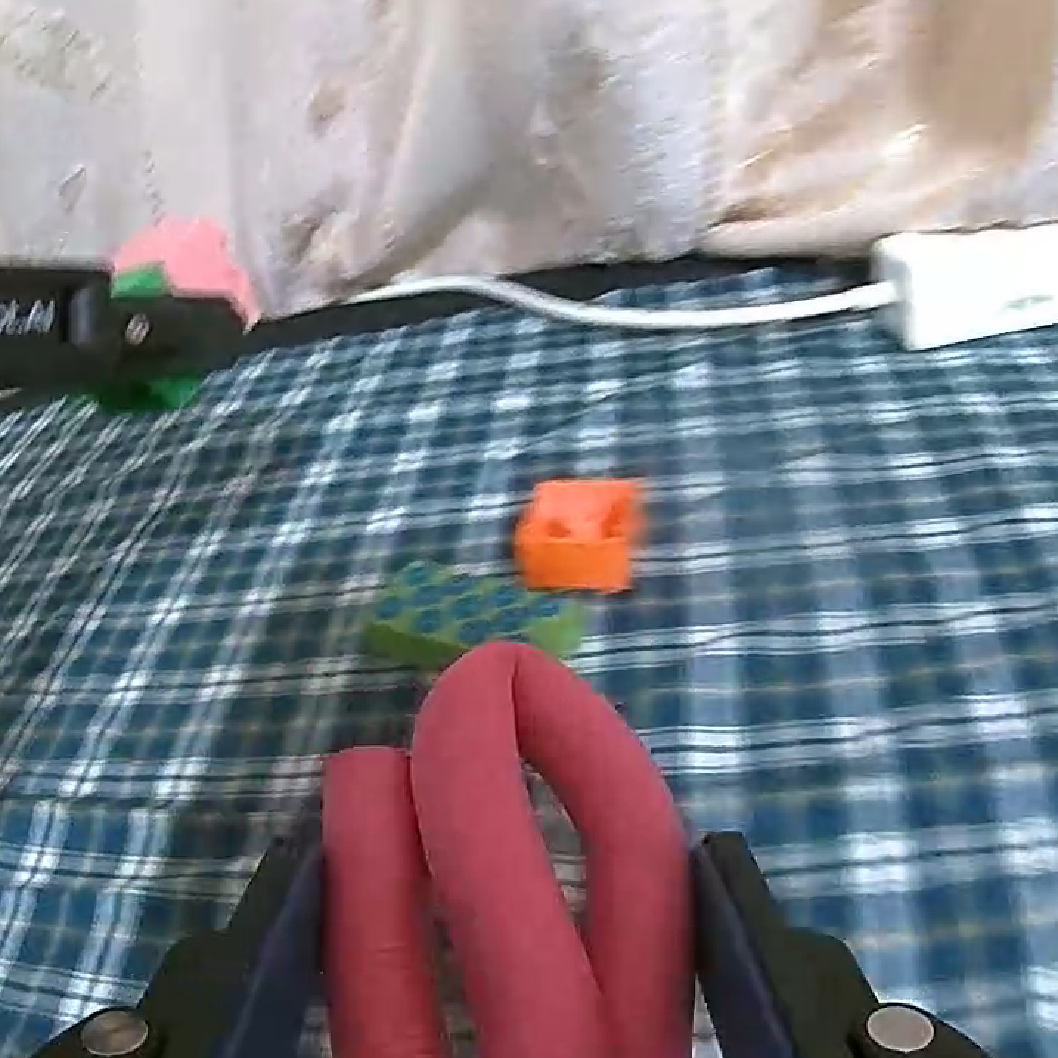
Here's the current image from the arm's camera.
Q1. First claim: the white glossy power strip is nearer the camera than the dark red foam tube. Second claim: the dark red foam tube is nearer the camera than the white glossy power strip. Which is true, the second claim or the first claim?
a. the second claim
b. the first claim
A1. a

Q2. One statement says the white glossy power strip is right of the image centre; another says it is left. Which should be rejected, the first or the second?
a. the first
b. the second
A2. b

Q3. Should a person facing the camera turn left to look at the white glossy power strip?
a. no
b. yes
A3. b

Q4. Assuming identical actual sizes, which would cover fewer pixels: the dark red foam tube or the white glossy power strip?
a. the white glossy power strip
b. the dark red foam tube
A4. a

